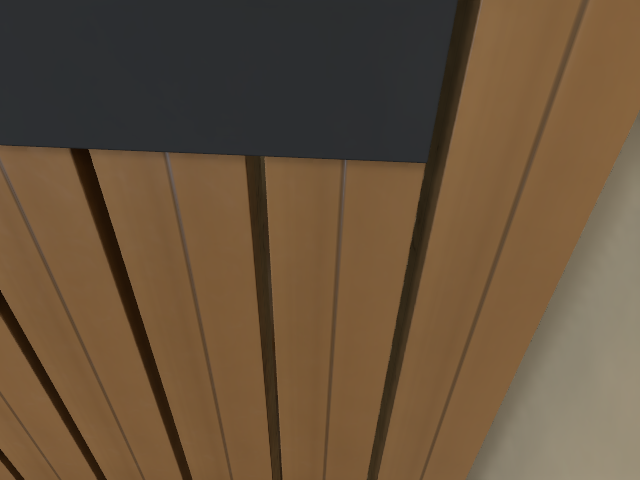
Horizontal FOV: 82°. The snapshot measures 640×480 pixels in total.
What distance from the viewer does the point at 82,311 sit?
402mm

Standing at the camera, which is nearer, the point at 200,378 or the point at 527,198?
the point at 527,198

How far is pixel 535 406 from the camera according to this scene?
0.510 meters

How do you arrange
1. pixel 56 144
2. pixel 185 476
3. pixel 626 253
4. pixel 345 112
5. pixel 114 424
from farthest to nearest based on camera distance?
1. pixel 185 476
2. pixel 114 424
3. pixel 626 253
4. pixel 56 144
5. pixel 345 112

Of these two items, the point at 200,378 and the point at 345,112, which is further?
the point at 200,378

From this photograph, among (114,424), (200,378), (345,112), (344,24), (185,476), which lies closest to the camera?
(344,24)

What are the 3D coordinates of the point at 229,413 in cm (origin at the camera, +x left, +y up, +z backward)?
(12.0, -22.9, -48.9)

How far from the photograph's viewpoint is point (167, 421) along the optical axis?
0.521 m

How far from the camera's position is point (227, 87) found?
0.267 m

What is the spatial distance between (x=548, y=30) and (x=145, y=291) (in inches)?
15.97

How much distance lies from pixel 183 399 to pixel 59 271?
0.221 m

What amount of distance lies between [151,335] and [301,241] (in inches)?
8.53

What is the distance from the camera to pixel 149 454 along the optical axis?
0.556 meters

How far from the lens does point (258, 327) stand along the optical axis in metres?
0.402

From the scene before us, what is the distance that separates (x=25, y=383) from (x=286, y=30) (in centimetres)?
53.4

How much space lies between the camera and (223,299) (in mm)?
383

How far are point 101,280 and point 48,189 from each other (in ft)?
0.333

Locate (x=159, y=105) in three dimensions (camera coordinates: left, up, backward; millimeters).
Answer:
(120, 100, -276)

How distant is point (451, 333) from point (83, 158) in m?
0.390

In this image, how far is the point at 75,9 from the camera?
0.245 metres

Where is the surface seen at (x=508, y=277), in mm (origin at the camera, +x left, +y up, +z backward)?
(-178, -35, -350)

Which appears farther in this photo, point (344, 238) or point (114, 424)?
point (114, 424)

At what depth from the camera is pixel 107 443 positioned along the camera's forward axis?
545mm
